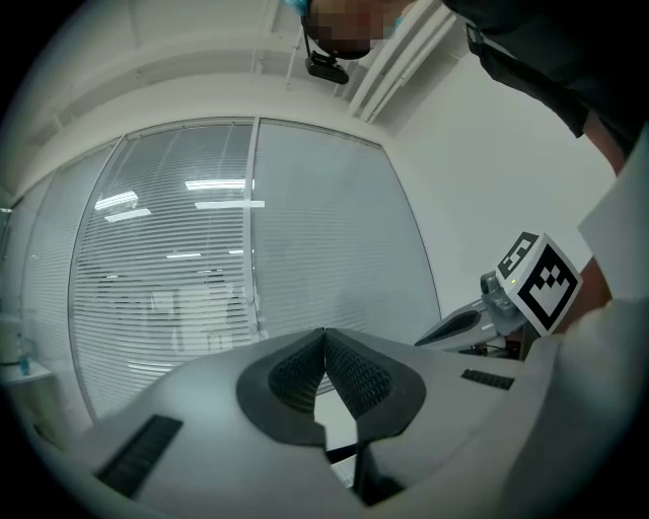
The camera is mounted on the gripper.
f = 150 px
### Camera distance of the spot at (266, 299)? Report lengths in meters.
~0.580 metres

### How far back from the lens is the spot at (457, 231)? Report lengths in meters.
~0.813 metres

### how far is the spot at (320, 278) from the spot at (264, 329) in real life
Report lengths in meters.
~0.322 metres

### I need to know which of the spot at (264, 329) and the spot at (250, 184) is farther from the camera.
The spot at (250, 184)

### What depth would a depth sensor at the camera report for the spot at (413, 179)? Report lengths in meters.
~1.070 metres

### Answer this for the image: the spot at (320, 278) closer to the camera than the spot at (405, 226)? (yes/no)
Yes

